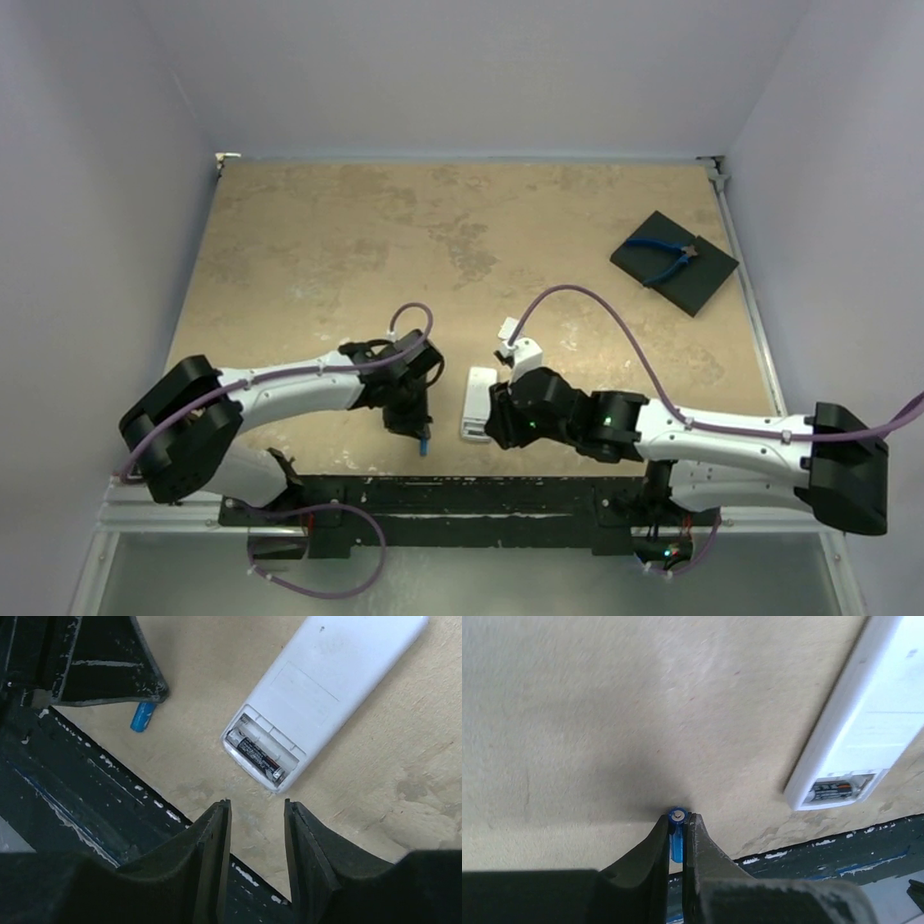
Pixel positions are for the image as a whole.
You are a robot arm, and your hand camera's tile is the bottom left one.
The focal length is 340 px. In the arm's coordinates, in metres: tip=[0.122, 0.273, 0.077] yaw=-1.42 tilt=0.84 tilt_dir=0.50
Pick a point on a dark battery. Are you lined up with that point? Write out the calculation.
Dark battery: pixel (261, 757)
Spot straight below the gripper: (290, 786)
Gap right in the image ≈ -0.019 m
Gap up in the image ≈ 0.016 m
Image right, in the arm's axes = (cos(yaw), sin(yaw)) = (cos(-1.42), sin(-1.42)) = (0.150, -0.989)
Image up, in the arm's axes = (-sin(yaw), cos(yaw)) = (0.989, 0.150)
Move = gap right × image right + gap up × image up = -0.019 × (0.150, -0.989) + 0.016 × (0.989, 0.150) = (0.013, 0.021) m
Goal = tip + move = (0.122, 0.273) + (0.013, 0.021) = (0.135, 0.294) m
Distance to move = √(0.013² + 0.021²) = 0.025 m
Lined up (within 0.02 m)? 0.025 ≥ 0.02, so no
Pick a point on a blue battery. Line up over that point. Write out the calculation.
Blue battery: pixel (142, 716)
Spot straight below the gripper: (290, 786)
Gap right in the image ≈ -0.112 m
Gap up in the image ≈ 0.043 m
Image right, in the arm's axes = (cos(yaw), sin(yaw)) = (cos(-1.42), sin(-1.42)) = (0.150, -0.989)
Image up, in the arm's axes = (-sin(yaw), cos(yaw)) = (0.989, 0.150)
Move = gap right × image right + gap up × image up = -0.112 × (0.150, -0.989) + 0.043 × (0.989, 0.150) = (0.026, 0.117) m
Goal = tip + move = (0.122, 0.273) + (0.026, 0.117) = (0.148, 0.390) m
Distance to move = √(0.026² + 0.117²) = 0.120 m
Lined up to begin with (within 0.02 m)? 0.120 ≥ 0.02, so no
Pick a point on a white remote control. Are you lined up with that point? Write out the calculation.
White remote control: pixel (330, 671)
Spot straight below the gripper: (290, 786)
Gap right in the image ≈ 0.024 m
Gap up in the image ≈ 0.065 m
Image right, in the arm's axes = (cos(yaw), sin(yaw)) = (cos(-1.42), sin(-1.42)) = (0.150, -0.989)
Image up, in the arm's axes = (-sin(yaw), cos(yaw)) = (0.989, 0.150)
Move = gap right × image right + gap up × image up = 0.024 × (0.150, -0.989) + 0.065 × (0.989, 0.150) = (0.068, -0.014) m
Goal = tip + move = (0.122, 0.273) + (0.068, -0.014) = (0.190, 0.259) m
Distance to move = √(0.068² + (-0.014)²) = 0.069 m
Lined up (within 0.02 m)? 0.069 ≥ 0.02, so no
